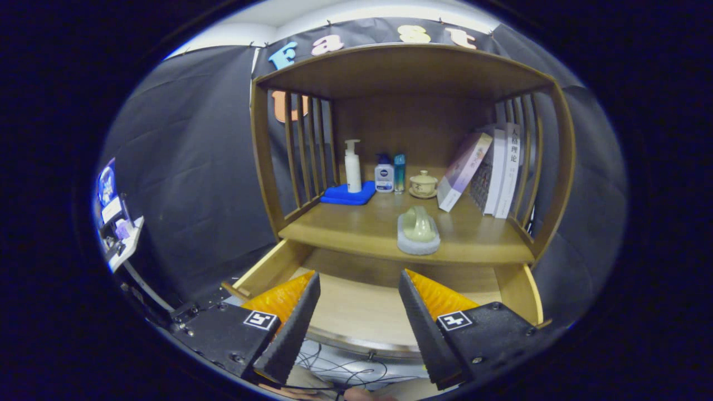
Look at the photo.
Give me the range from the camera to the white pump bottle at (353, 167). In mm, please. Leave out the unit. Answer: 525
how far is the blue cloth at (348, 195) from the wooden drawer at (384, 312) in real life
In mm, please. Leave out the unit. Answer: 351
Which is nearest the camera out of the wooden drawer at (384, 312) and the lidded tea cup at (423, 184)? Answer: wooden drawer
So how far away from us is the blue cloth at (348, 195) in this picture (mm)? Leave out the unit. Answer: 496
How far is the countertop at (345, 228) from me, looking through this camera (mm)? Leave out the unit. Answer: 371
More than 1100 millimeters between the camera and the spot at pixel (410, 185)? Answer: no
